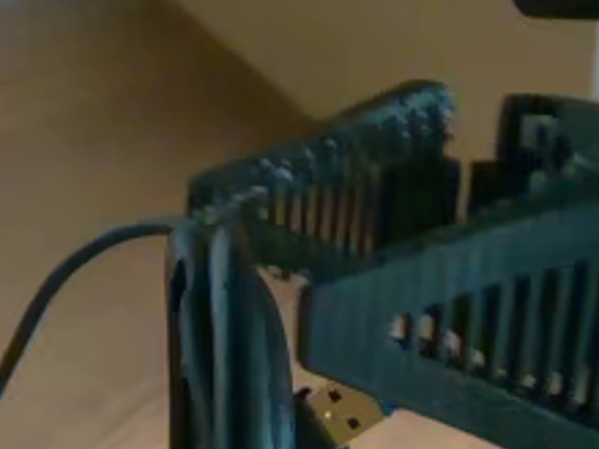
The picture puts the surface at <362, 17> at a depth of 0.97 m.
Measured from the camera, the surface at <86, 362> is 0.62 m away.
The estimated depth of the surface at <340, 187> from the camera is 0.24 m.
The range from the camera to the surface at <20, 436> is 0.55 m.
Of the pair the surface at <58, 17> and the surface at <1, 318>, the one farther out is the surface at <58, 17>.
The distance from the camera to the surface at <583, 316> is 0.15 m.
